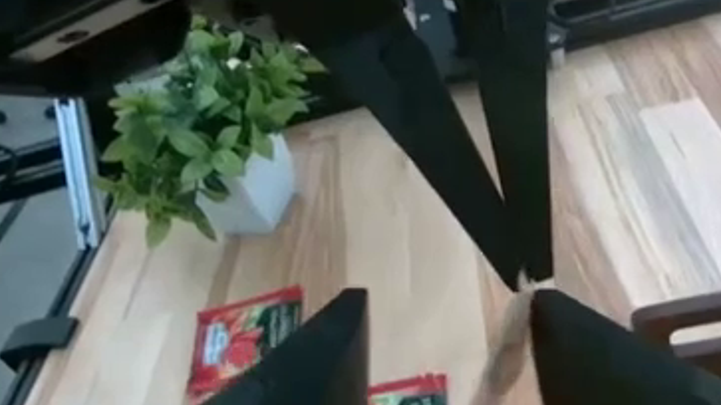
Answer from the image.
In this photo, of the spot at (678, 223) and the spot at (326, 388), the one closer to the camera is the spot at (326, 388).
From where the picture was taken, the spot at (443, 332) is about 37.5 cm away.
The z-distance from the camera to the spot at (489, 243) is 11.8 cm.
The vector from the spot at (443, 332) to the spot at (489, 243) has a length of 26.7 cm.
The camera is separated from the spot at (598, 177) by 42.6 cm.
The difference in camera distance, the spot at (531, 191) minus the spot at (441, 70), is -43.7 cm.
